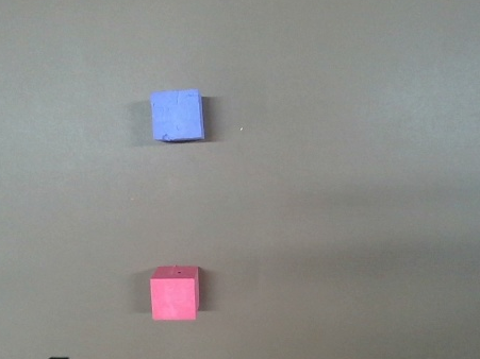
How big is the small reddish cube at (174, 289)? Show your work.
Real size ≈ 7.7 cm
Endpoints: (174, 266), (174, 319)
Size in the image = 319 − 266 = 53 px
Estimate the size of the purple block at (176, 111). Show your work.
Real size ≈ 6.2 cm
Endpoints: (175, 90), (179, 141)
Size in the image = √((179 − 175)² + (141 − 90)²) = 51 px
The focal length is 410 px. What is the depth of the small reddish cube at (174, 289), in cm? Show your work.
Distance = focal length × real size ÷ size in the image = 410 × 7.7 ÷ 53 = 59.6 cm
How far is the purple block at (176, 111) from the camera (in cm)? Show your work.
Distance = focal length × real size ÷ size in the image = 410 × 6.2 ÷ 51 = 49.8 cm
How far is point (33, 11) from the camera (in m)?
0.55
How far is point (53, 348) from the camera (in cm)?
63.9
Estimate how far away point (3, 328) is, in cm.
63.5
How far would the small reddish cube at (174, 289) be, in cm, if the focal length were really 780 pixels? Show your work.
Distance = focal length × real size ÷ size in the image = 780 × 7.7 ÷ 53 = 113.3 cm
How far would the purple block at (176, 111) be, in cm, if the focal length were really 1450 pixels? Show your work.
Distance = focal length × real size ÷ size in the image = 1450 × 6.2 ÷ 51 = 176.3 cm
